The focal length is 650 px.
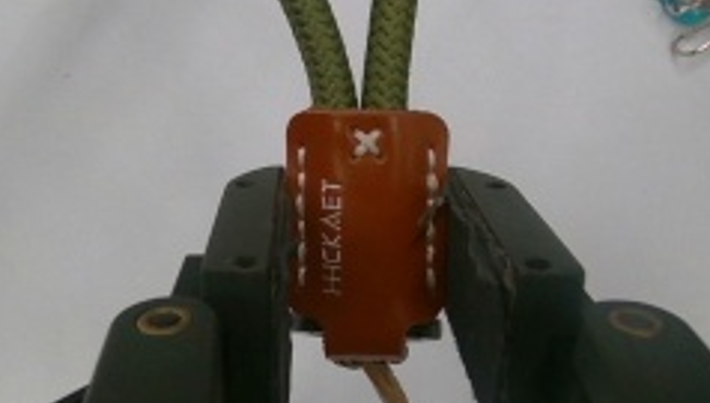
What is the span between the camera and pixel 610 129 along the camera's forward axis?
10.48 inches

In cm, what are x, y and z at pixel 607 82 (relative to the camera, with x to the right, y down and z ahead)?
(10.2, -4.8, 26.9)

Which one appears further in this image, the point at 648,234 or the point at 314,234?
the point at 648,234

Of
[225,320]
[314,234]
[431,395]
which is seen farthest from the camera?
[431,395]

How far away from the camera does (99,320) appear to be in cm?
23.3

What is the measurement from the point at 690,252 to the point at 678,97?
0.063 meters

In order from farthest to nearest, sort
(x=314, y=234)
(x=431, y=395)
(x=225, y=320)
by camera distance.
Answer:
(x=431, y=395), (x=314, y=234), (x=225, y=320)

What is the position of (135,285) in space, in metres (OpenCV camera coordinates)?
(-0.082, 0.031, 0.236)

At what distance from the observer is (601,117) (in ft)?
0.875

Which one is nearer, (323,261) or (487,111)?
(323,261)

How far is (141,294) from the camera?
23.6cm

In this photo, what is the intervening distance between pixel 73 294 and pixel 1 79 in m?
0.087

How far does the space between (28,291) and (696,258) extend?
0.258m

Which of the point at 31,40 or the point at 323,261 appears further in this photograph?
the point at 31,40

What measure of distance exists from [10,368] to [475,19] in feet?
0.732

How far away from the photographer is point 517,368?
0.265ft

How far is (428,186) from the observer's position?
0.101 m

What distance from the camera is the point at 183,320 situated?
0.075m

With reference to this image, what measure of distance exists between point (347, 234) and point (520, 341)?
32 mm

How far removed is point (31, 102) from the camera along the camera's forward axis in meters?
0.243

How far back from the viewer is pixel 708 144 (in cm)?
27.0

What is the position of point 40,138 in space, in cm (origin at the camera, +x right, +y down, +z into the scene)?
(-11.9, -2.4, 24.1)
